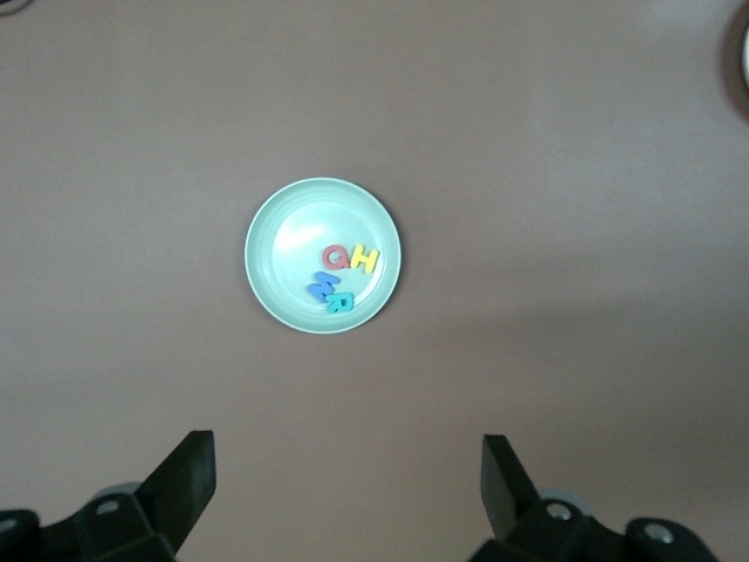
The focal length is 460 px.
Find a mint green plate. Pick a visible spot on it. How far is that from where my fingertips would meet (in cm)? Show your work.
Where the fingertips would meet: at (349, 457), depth ≈ 16.4 cm
Mint green plate: at (316, 213), depth ≈ 59.6 cm
Ahead = object depth - fingertip depth = 59.6 - 16.4 = 43.2 cm
Right of the fingertips ≈ -7.0 cm
Down from the fingertips ≈ -15.7 cm
Distance = √(ahead² + right² + down²) = √(43.2² + (-7.0)² + (-15.7)²) = 46.5 cm
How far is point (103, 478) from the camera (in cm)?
63.6
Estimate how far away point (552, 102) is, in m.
0.586
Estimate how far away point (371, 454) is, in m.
0.634
